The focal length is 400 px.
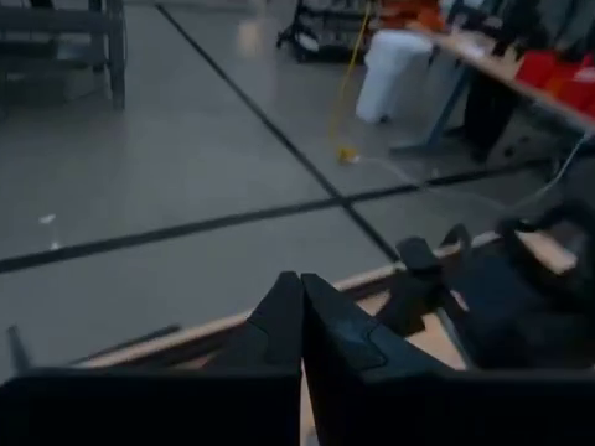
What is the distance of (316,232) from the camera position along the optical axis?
6.808 feet

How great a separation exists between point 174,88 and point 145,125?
0.638 m

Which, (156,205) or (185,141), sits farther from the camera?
(185,141)

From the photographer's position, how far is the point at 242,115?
111.93 inches

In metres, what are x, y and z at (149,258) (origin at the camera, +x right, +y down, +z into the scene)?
(-0.618, 0.147, 1.631)

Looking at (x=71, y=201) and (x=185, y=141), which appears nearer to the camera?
(x=71, y=201)

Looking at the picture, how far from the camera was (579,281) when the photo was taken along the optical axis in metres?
0.251

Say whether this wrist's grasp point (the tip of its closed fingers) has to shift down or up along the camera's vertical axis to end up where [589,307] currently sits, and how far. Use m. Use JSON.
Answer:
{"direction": "down", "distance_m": 0.029}

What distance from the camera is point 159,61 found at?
10.542ft

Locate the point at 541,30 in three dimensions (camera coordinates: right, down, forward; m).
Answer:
(1.387, -1.102, 2.389)

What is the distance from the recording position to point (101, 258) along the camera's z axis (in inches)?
61.43

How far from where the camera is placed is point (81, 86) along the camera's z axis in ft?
8.406

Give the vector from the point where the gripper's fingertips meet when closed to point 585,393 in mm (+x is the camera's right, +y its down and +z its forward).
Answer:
(23, -5, -73)

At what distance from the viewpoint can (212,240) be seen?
1.814 m

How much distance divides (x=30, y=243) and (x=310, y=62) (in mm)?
3302

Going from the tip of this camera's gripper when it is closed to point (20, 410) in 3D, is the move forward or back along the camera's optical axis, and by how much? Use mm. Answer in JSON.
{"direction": "back", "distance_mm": 77}

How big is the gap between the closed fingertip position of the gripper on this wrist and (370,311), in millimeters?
515

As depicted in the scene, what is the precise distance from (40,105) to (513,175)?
10.790ft

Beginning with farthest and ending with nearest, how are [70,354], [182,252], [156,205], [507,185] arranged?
[507,185], [156,205], [182,252], [70,354]

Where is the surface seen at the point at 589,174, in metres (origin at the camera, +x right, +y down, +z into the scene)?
(0.147, -0.025, 0.212)

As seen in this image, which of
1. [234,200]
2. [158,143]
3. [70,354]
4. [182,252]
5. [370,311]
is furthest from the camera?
[158,143]

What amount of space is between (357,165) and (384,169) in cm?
20.3

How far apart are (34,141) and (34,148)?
0.057 meters

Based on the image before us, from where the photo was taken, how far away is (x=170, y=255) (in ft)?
5.480

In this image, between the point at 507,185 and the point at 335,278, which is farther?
the point at 507,185

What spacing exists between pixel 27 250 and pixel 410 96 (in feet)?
11.539

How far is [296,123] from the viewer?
299.7 cm
